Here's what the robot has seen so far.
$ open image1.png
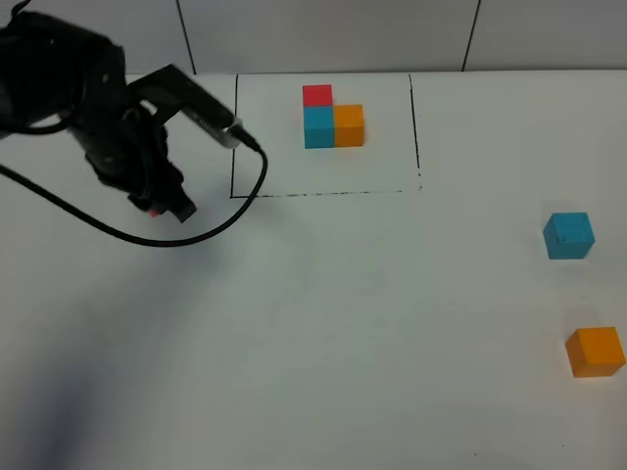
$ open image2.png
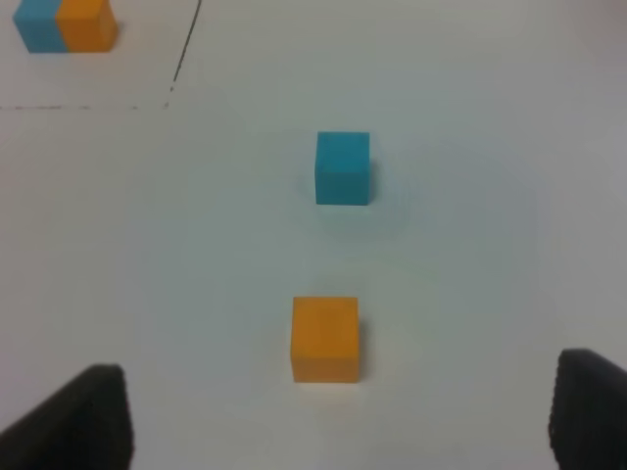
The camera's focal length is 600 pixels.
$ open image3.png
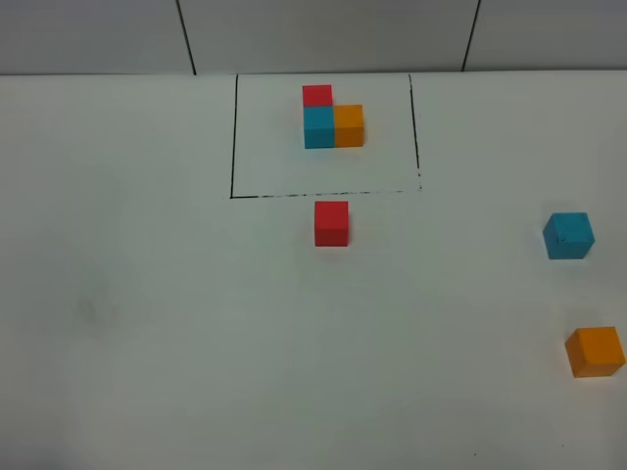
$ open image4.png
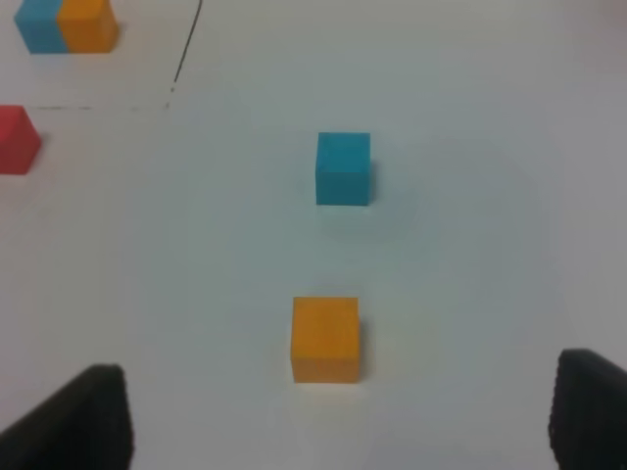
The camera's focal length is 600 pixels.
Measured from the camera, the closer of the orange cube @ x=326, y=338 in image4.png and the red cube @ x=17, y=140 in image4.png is the orange cube.
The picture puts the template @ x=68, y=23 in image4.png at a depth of 19.0 in.
